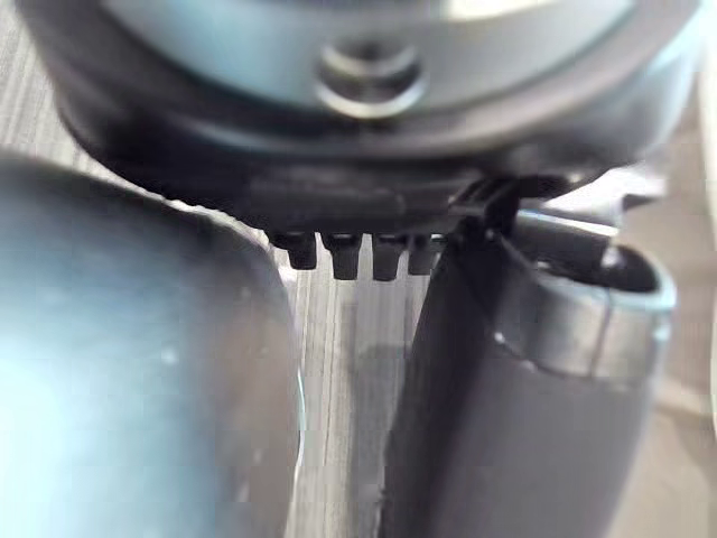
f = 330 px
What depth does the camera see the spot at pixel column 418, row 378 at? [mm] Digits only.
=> 65
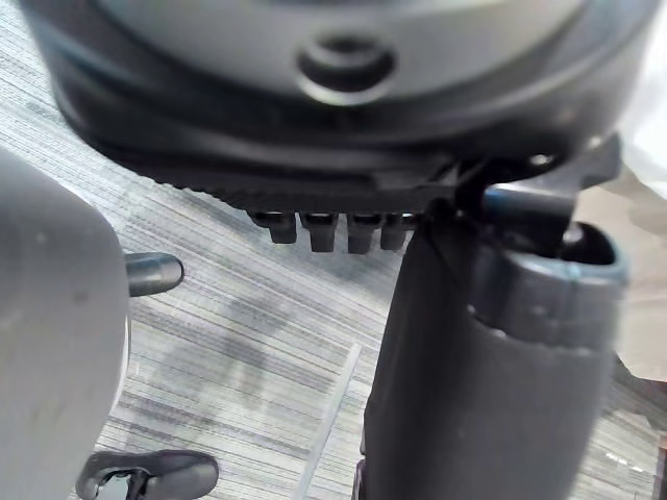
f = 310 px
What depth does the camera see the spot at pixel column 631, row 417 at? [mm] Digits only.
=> 873
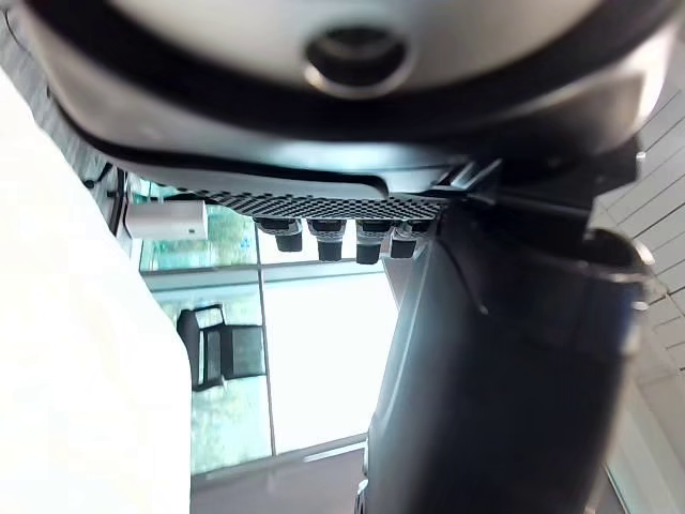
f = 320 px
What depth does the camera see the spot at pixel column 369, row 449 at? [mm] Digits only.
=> 83
